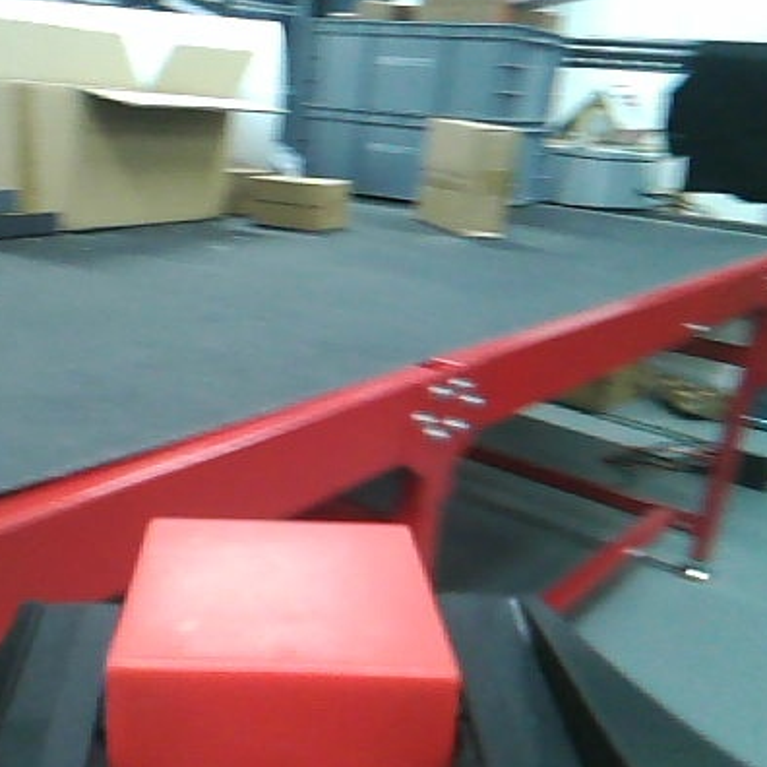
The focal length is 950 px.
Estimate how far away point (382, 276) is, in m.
1.535
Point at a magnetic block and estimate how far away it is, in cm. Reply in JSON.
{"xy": [281, 715], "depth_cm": 9.3}
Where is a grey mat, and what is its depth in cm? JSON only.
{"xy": [35, 359], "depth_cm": 101.8}
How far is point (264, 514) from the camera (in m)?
0.874
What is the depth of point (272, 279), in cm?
146.7
